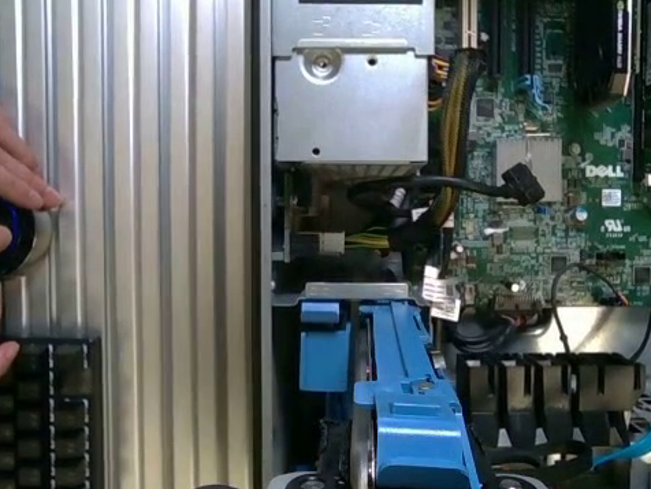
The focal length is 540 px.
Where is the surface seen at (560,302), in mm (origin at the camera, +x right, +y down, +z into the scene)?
(163, 40, 364)

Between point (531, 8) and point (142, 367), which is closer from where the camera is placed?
point (531, 8)

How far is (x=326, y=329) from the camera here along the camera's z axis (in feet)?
0.769

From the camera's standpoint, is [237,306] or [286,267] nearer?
[286,267]

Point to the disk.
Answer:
(404,437)

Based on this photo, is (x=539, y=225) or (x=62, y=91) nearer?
(x=539, y=225)

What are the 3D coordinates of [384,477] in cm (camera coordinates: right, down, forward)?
(1.1, 4.1, 9.5)

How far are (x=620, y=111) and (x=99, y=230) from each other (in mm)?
379

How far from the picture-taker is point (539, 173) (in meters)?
0.352

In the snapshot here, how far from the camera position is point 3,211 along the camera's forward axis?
36.1 cm

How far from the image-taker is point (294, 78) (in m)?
0.220

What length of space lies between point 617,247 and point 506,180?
0.420 feet

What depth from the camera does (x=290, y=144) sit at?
221mm

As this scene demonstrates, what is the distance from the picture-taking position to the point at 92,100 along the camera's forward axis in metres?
0.396

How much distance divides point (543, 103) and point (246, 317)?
0.257 metres

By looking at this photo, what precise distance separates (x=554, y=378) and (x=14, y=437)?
35.2 cm

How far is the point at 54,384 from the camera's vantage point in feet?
1.237

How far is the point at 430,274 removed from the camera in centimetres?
31.0
